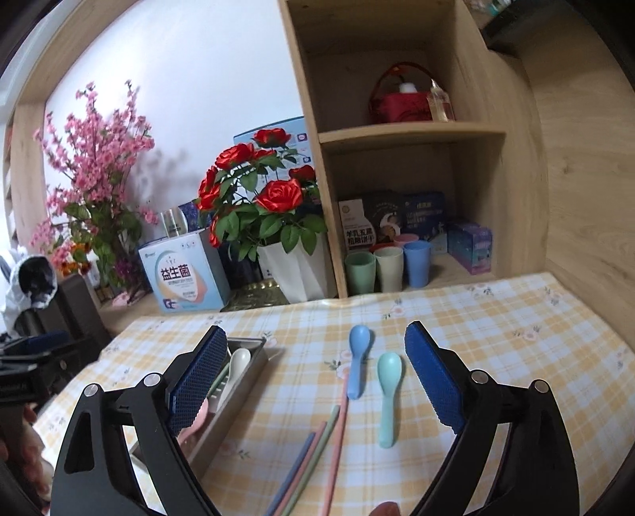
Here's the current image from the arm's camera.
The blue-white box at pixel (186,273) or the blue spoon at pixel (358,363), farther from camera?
The blue-white box
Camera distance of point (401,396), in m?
0.27m
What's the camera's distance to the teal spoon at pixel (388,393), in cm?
26cm
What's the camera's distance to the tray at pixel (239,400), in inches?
12in
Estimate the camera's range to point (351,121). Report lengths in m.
0.68m
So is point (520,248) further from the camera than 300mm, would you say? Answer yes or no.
Yes
